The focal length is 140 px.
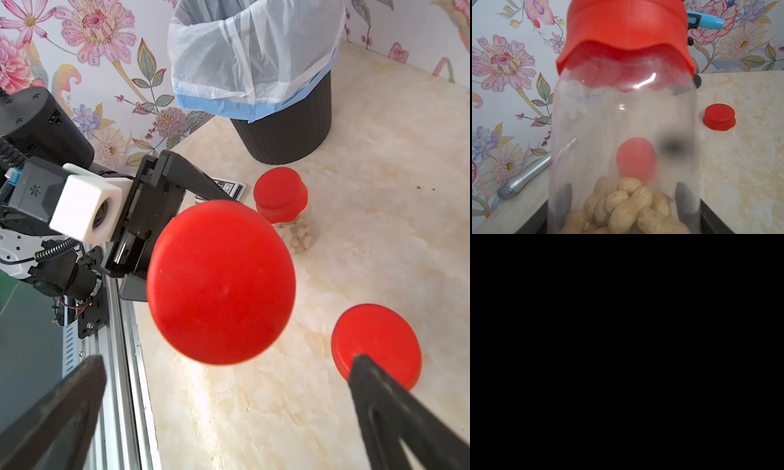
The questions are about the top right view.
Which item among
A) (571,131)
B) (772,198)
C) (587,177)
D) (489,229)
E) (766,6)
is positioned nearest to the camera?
(587,177)

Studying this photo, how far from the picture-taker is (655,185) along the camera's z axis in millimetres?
72

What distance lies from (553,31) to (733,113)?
1.959 ft

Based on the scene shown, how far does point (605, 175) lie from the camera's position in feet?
0.27

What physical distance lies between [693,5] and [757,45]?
26.4 cm

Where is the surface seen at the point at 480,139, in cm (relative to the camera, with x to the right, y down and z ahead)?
(-37.7, 5.3, 35.5)

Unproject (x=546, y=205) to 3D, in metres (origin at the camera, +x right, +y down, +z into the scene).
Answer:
(-0.042, 0.043, 0.074)

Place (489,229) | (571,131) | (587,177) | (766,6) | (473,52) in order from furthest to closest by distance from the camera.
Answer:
(766,6), (489,229), (473,52), (571,131), (587,177)

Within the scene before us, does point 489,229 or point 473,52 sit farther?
point 489,229

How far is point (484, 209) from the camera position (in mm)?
377

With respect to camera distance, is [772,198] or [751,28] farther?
[751,28]

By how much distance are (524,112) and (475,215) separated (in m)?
0.27

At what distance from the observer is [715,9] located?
488 mm

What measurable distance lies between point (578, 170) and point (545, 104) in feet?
1.52

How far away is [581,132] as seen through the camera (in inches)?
4.67

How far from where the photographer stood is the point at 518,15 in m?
0.39

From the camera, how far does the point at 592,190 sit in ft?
0.26

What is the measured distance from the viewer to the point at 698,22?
40.1cm

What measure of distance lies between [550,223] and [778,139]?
1.422 feet

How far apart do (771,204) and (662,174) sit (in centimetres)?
29.3

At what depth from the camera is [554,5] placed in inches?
18.42

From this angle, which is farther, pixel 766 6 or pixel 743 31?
pixel 743 31

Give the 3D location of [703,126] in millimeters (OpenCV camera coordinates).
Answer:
(205, 23, 393)
